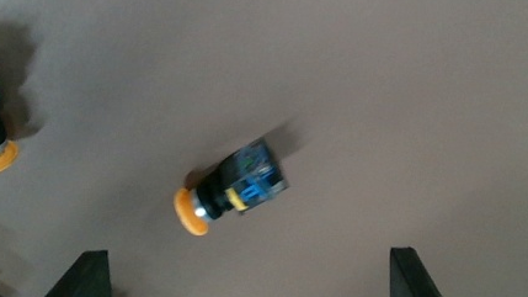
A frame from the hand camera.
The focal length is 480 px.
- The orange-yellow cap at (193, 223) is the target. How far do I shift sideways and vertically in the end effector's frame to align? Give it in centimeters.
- The gripper should go 5.3 cm to the left and 6.4 cm down.
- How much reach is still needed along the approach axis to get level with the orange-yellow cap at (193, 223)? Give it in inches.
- Approx. 7.1 in.
